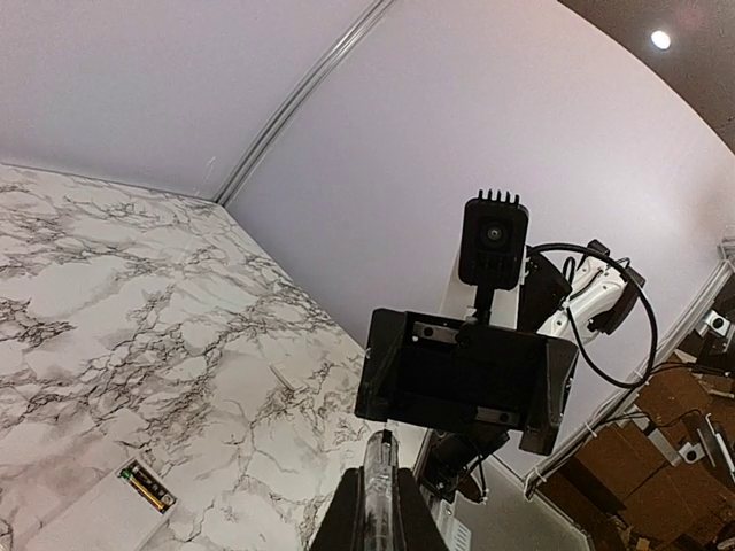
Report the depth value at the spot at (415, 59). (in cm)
approximately 81.1 cm
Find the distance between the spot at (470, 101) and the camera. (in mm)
approximately 782 mm
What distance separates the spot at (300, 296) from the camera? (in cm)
approximately 79.9 cm
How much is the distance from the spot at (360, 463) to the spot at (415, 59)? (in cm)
approximately 84.6 cm
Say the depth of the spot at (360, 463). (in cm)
approximately 47.2 cm
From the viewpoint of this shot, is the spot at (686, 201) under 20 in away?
no
